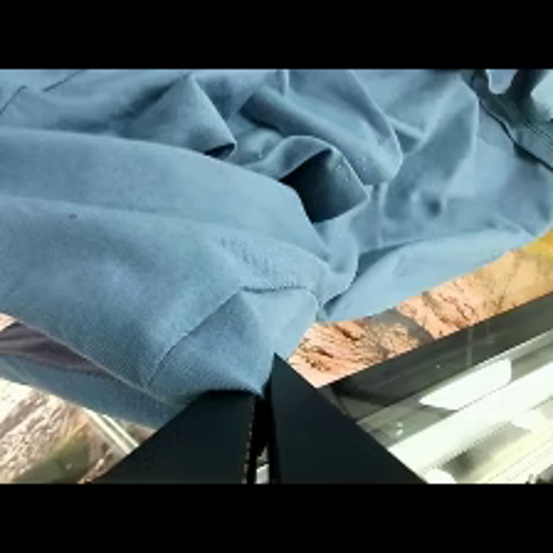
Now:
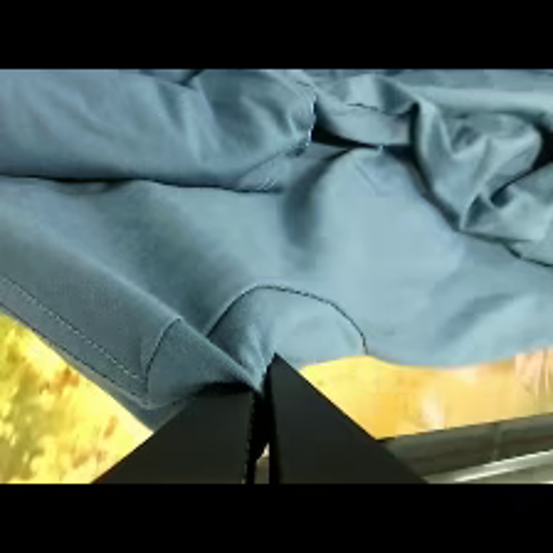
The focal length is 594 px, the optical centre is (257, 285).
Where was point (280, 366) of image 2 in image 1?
on the gripper
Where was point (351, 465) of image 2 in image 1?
on the gripper
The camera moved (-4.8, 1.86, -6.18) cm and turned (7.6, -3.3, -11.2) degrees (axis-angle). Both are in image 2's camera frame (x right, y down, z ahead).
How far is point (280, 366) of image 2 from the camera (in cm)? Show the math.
Match in image 1: it moves with the camera, so can't triangulate
Estimated depth ≈ 15.6 cm
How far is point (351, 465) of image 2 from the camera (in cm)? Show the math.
Match in image 1: it moves with the camera, so can't triangulate
Estimated depth ≈ 10.9 cm
